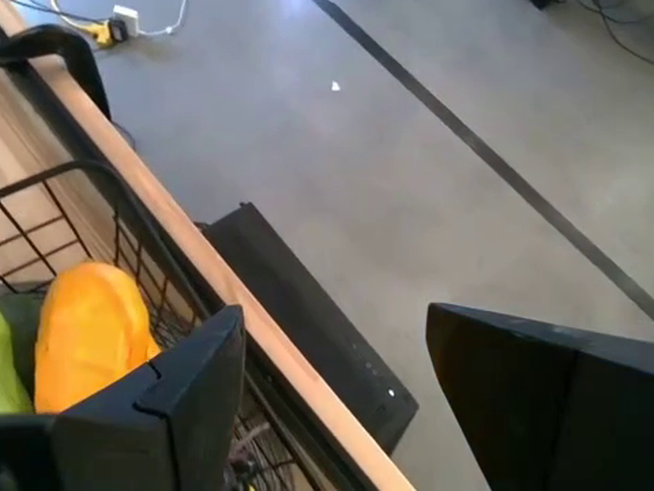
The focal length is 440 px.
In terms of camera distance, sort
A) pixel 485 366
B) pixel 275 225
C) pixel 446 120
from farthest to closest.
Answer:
pixel 446 120, pixel 275 225, pixel 485 366

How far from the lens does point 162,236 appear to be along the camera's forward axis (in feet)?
1.155

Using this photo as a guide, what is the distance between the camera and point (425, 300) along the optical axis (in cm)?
138.1

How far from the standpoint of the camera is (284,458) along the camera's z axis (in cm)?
31.3

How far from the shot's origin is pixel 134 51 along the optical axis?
1.495 metres

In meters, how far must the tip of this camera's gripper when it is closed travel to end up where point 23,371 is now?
0.203

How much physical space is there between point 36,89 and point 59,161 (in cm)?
7.4

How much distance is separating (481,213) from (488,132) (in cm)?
38.9

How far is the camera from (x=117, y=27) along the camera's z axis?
1.437 m

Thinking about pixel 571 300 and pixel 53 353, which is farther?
pixel 571 300

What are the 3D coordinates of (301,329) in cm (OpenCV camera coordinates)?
(-4.2, 13.6, 71.6)

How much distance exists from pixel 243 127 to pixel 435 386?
1.014 m

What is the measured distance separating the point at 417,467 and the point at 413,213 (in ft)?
2.528

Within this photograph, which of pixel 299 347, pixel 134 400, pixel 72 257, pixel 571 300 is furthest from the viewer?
pixel 571 300

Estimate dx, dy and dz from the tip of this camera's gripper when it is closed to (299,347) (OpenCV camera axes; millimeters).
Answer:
(-49, 143, 592)

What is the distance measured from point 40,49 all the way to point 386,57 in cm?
162.5

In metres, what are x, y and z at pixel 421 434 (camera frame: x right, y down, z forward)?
(0.252, 0.507, 1.200)

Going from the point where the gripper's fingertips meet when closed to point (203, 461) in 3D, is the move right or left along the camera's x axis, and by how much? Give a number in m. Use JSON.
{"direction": "left", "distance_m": 0.024}

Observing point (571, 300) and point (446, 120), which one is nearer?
point (571, 300)

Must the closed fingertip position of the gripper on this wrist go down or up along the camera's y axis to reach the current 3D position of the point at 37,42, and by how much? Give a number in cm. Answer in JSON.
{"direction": "up", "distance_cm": 19.9}

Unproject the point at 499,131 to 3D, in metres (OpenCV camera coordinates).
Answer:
(0.681, -0.452, 1.797)

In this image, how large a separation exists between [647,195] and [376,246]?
1.241 m

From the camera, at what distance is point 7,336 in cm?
21.5

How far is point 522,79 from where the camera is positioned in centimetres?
197.2

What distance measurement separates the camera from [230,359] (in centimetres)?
8.8

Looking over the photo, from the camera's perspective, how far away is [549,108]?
76.34 inches

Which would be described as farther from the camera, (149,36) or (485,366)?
(149,36)
